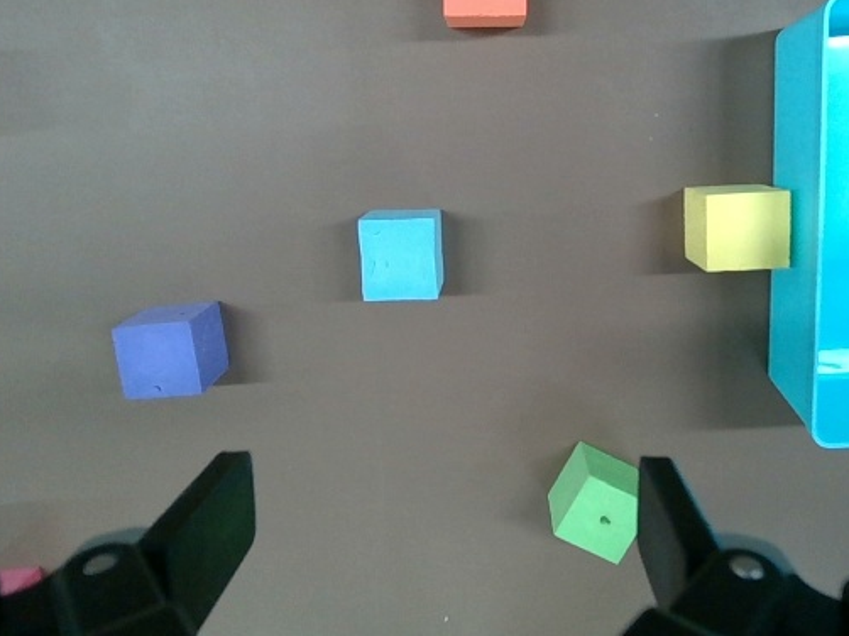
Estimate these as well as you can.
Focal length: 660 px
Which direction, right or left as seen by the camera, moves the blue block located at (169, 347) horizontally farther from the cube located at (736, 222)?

left

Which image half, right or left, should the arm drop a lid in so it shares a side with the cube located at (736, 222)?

right

